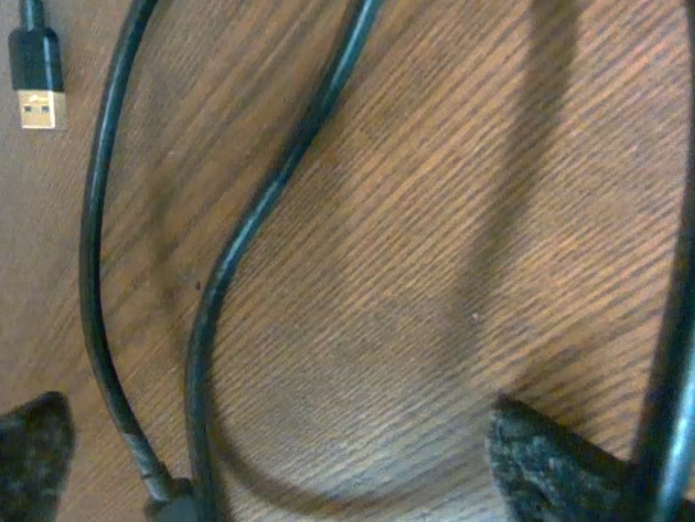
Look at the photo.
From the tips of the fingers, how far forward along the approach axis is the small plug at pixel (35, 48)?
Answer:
10.5 centimetres.
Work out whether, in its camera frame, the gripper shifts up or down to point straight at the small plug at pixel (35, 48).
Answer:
Up.
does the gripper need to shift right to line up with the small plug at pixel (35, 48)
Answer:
No.
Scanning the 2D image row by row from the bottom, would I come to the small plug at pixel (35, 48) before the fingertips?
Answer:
No.
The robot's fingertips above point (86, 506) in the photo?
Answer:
Yes.
